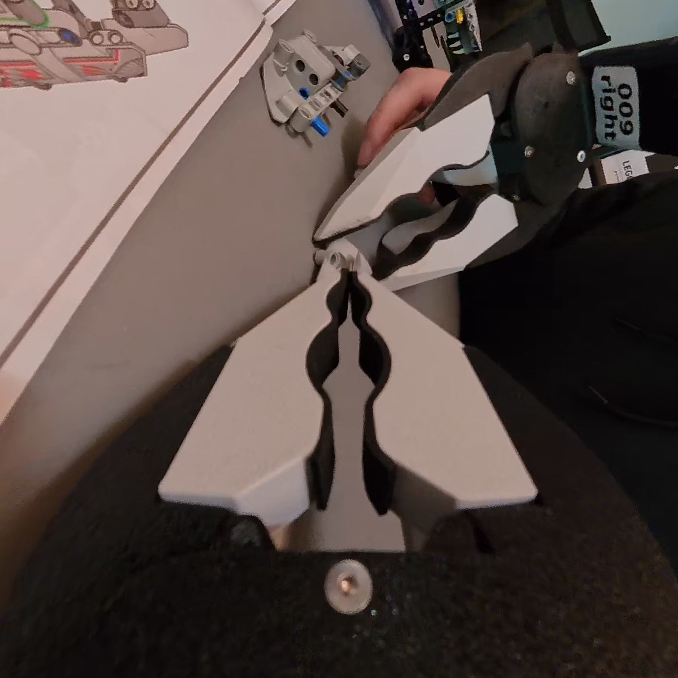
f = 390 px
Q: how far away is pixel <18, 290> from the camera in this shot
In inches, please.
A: 3.2
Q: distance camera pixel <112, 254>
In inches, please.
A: 3.8
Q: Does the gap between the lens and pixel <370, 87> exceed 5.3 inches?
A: yes
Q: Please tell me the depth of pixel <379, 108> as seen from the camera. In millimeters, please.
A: 209
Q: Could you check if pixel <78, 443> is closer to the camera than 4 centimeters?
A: no
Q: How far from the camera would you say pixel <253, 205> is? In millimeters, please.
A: 146
